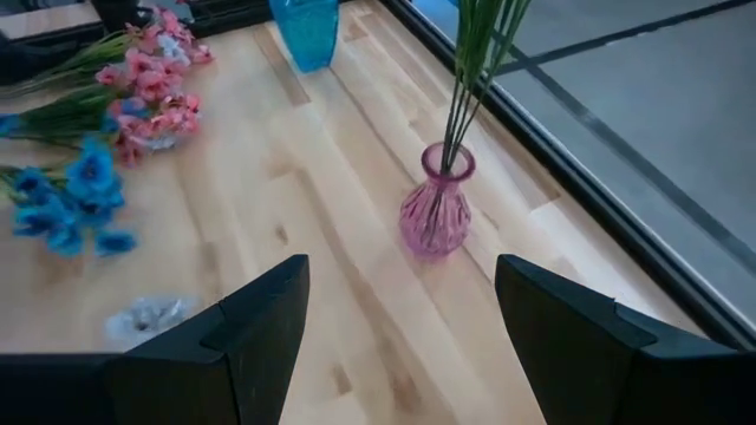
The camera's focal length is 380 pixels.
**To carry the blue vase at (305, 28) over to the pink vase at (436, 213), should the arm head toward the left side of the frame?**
no

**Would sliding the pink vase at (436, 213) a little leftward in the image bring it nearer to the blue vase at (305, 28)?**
yes

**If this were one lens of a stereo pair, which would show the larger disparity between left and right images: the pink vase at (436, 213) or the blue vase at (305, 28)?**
the pink vase

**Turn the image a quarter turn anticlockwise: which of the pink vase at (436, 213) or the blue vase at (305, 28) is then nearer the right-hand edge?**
the pink vase

